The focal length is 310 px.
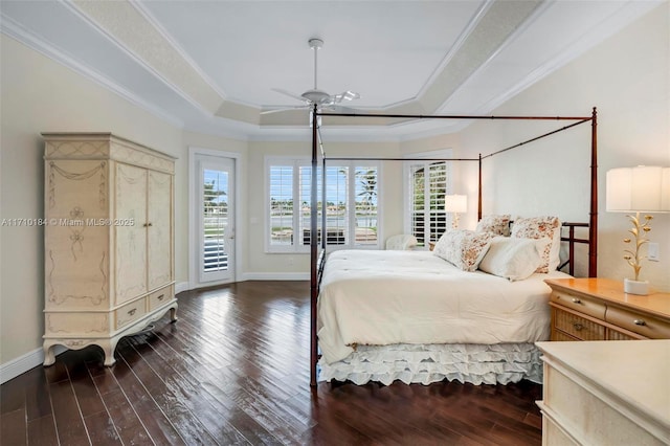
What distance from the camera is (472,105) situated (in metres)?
4.30

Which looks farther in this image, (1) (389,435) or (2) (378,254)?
(2) (378,254)

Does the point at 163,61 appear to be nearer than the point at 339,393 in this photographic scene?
No

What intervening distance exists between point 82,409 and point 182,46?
3.37 meters

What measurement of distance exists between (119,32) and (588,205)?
4390 mm

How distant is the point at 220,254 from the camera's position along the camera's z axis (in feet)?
18.4

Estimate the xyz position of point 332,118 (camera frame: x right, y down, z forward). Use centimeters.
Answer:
(-5, -182, 545)

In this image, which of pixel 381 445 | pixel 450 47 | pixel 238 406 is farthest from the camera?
pixel 450 47

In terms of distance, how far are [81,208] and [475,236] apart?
360 cm

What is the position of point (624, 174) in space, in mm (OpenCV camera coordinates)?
(1807, -304, 1951)

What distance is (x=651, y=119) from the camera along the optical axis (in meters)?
2.16

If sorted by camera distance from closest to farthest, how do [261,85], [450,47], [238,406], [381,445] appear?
1. [381,445]
2. [238,406]
3. [450,47]
4. [261,85]

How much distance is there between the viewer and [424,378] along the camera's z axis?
93.0 inches

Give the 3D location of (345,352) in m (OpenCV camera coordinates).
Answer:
(0.08, 0.94, 2.28)

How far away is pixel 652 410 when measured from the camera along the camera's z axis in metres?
0.65

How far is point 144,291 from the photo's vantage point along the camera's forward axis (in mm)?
3180

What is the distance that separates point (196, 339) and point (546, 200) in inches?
152

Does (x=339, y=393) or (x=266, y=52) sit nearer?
(x=339, y=393)

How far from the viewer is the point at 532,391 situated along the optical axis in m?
2.27

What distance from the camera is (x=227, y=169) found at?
18.8 ft

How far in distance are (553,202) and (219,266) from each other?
198 inches

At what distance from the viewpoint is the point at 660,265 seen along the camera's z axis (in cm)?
211

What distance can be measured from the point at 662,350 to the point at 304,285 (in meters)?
5.00
